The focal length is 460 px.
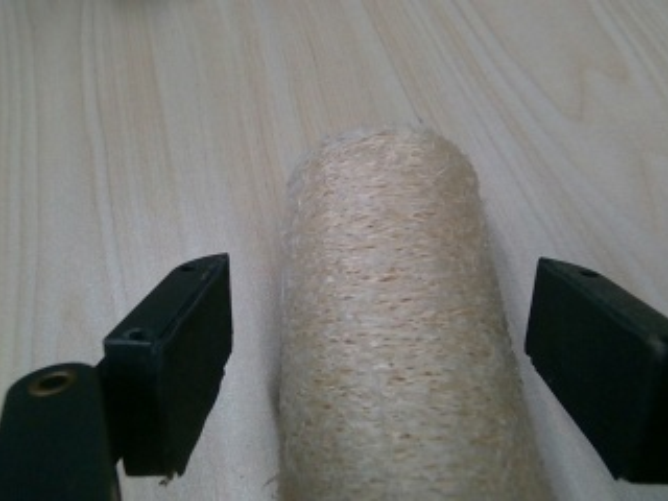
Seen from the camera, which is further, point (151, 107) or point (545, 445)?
point (151, 107)

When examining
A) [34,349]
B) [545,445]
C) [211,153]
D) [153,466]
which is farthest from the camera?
[211,153]

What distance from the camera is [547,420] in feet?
0.36

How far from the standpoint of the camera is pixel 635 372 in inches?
2.51

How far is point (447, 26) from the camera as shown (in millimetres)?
164

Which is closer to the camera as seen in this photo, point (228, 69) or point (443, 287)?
point (443, 287)

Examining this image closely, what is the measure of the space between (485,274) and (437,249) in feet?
0.04

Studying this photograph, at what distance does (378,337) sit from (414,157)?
0.04 m

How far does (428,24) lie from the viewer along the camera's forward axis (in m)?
0.17

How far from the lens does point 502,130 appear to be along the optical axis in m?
0.14

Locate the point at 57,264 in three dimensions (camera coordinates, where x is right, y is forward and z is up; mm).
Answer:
(-86, 140, -4)

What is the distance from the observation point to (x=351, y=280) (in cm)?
7.9

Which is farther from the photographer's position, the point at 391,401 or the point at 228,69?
the point at 228,69

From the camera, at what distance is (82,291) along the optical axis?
0.14 metres

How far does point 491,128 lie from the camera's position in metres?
0.14

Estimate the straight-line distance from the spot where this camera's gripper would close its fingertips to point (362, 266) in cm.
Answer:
3.4

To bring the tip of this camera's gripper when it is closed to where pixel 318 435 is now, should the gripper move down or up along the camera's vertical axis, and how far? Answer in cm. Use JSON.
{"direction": "down", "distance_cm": 2.3}

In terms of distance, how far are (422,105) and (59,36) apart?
0.15 metres

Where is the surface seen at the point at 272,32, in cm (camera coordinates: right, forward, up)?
(-2.3, 17.1, 8.2)

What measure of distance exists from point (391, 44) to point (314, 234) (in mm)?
107

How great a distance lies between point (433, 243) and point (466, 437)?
0.105 ft

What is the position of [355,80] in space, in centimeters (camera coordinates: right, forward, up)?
(0.8, 15.8, 5.9)

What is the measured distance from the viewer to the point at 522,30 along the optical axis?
0.16 m

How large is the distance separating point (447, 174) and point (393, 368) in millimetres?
40

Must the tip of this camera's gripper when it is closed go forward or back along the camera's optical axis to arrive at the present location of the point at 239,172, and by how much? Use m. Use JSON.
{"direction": "forward", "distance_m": 0.035}

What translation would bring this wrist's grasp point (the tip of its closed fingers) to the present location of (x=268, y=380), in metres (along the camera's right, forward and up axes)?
(-0.027, 0.008, -0.028)

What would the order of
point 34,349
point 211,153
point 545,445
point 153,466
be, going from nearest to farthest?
point 153,466, point 545,445, point 34,349, point 211,153
